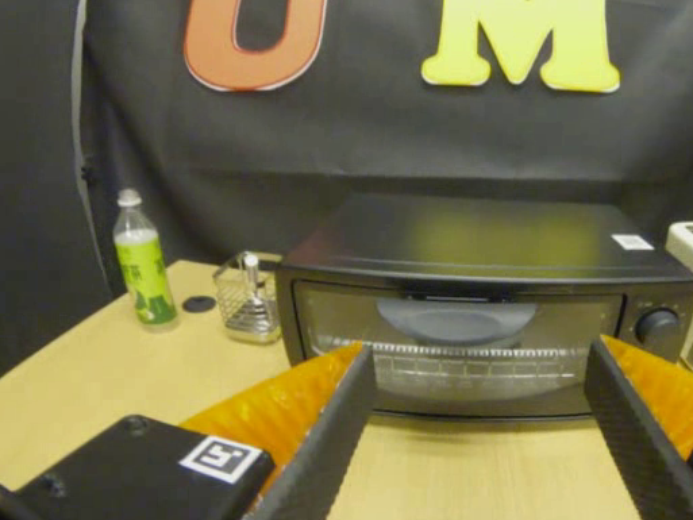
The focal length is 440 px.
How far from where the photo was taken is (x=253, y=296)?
1.713ft

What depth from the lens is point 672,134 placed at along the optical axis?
22.30 inches

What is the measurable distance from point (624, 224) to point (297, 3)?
653 millimetres

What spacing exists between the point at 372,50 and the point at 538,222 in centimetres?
45.2

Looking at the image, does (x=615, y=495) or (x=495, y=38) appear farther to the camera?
(x=495, y=38)

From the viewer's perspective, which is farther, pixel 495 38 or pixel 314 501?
pixel 495 38

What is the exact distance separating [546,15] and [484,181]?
0.354 m

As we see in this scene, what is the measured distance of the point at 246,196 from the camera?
2.432 ft

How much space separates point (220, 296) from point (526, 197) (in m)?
0.483

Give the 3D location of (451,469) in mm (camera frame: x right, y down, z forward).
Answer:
(72, 207, 331)

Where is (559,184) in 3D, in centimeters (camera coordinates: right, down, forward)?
(33.6, -13.4, 63.3)

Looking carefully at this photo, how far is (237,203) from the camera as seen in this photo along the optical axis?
2.458 ft

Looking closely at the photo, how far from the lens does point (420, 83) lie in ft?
2.110

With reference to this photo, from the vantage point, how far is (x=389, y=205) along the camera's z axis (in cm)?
46.8

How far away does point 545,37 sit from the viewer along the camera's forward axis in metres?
0.585

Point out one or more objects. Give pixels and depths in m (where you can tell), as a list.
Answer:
- table (50,389)
- toaster oven (482,295): 0.294 m
- green bottle (142,261): 0.515 m
- wire holder (249,299)

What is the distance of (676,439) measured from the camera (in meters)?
0.072

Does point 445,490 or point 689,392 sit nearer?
point 689,392
